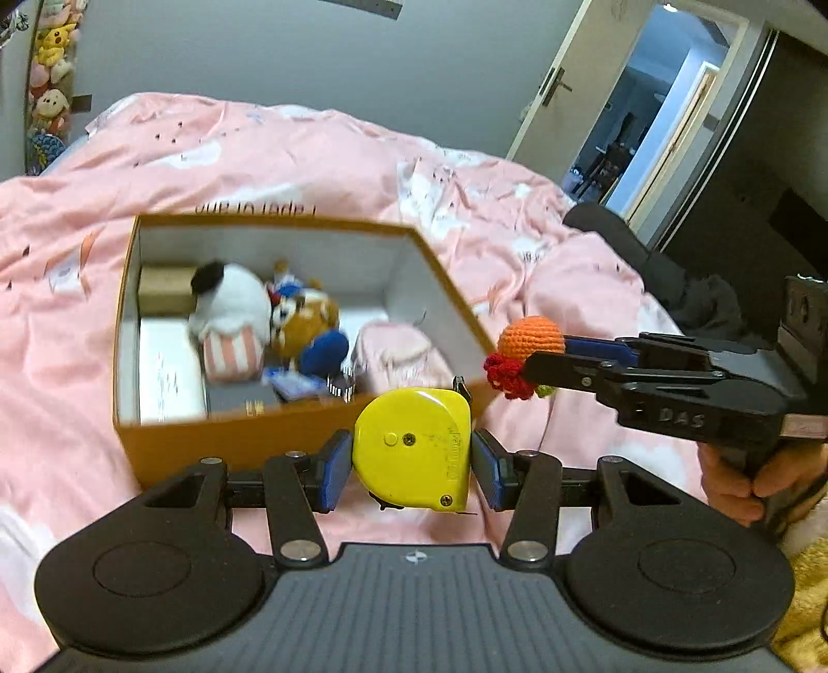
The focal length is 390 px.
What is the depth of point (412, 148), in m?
0.991
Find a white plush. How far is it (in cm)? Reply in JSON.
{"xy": [230, 306], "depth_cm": 30.1}
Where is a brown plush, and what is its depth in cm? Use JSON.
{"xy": [305, 321], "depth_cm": 32.9}
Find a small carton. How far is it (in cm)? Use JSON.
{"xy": [165, 290], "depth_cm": 29.2}
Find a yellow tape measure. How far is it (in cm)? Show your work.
Position in the image: (414, 448)
Opposite edges: (410, 508), (413, 388)
Apparent span = √((413 − 410)² + (508 − 388)²) = 120 px
Physical span ≈ 4.5 cm
Distance = focal length × physical span / apparent span = 390 × 4.5 / 120 = 14.6 cm
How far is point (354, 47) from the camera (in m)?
1.482
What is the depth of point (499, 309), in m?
0.499
